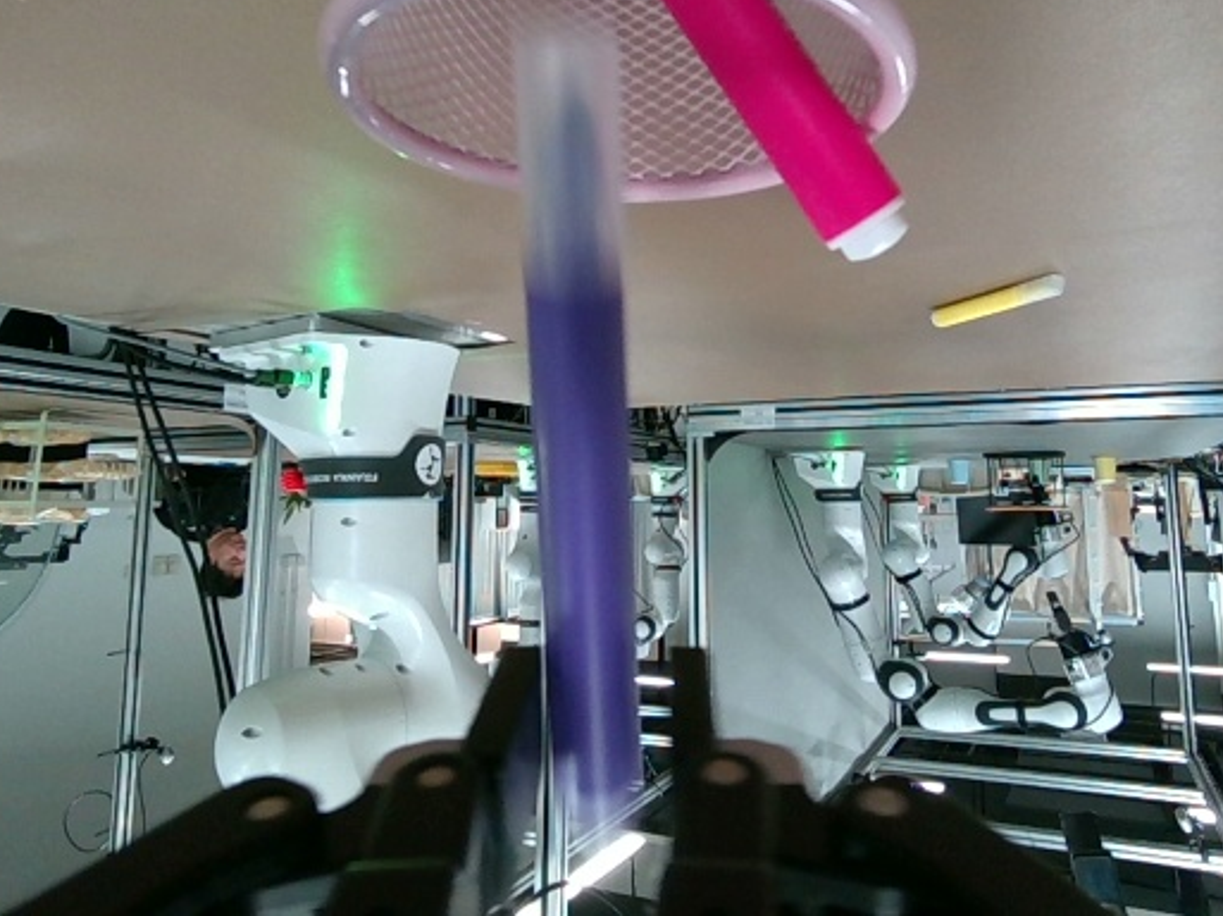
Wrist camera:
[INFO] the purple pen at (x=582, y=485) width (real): 0.014 metres
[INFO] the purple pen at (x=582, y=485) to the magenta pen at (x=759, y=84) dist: 0.073 metres
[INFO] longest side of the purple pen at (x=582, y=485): 0.123 metres
